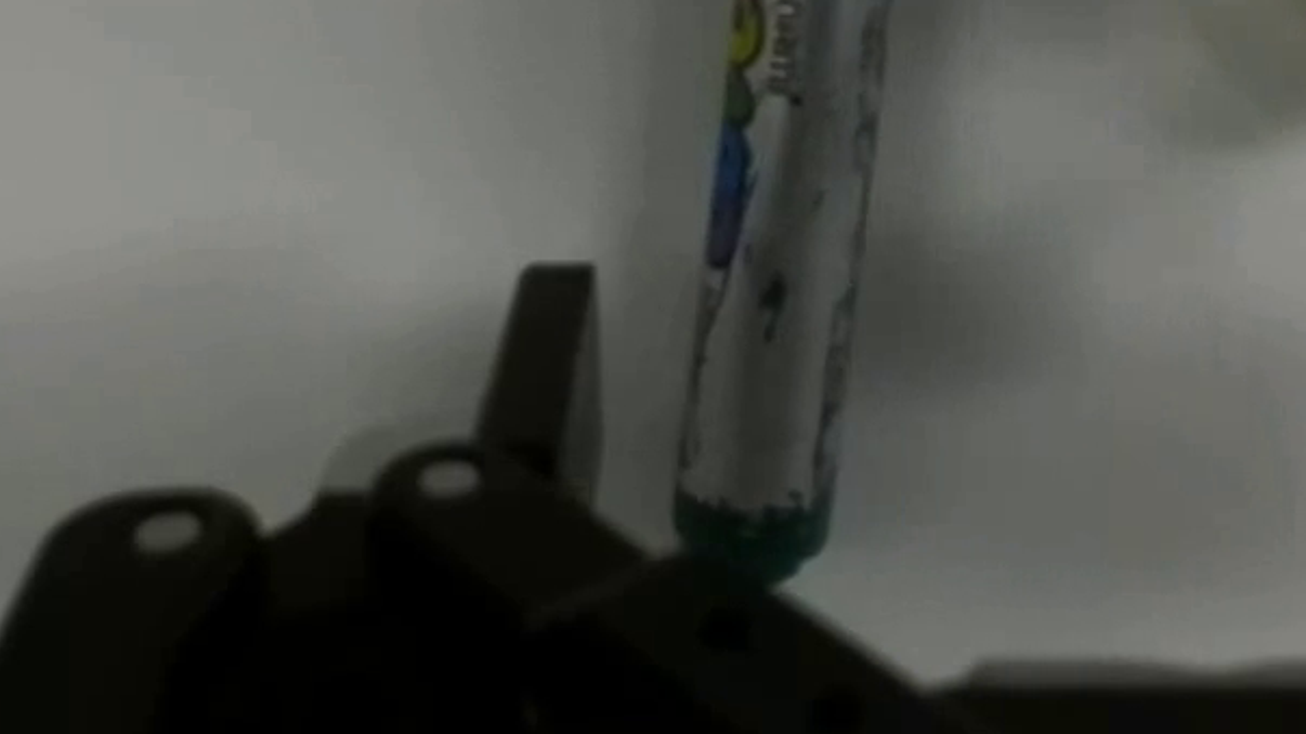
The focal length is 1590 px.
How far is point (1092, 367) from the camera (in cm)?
20.7
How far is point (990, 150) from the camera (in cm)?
19.8
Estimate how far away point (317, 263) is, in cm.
19.4
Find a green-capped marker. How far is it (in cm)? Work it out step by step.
Pixel: (798, 169)
Endpoints: (727, 51), (884, 71)
Apparent size = √((884 - 727)² + (71 - 51)²) = 158 px
True size ≈ 1.8 cm
Distance from the camera = focal length × true size / apparent size = 1590 × 1.8 / 158 = 18.1 cm
